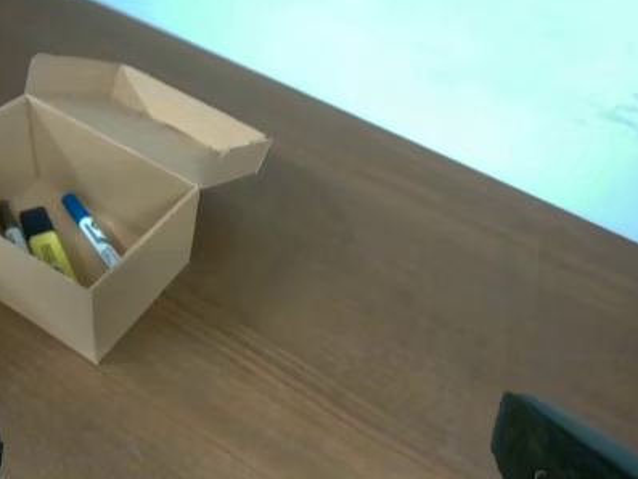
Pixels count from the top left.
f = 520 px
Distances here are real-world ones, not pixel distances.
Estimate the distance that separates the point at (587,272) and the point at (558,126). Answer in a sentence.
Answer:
The direct distance between the point at (587,272) and the point at (558,126) works out to 17.3 cm.
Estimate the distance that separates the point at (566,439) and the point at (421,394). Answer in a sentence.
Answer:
The direct distance between the point at (566,439) and the point at (421,394) works out to 40.8 cm.
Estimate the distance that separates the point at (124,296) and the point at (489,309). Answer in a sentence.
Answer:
The direct distance between the point at (124,296) and the point at (489,309) works out to 36.8 cm.
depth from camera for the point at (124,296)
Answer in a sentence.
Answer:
Along the camera's viewing axis, the point at (124,296) is 38.5 cm out.
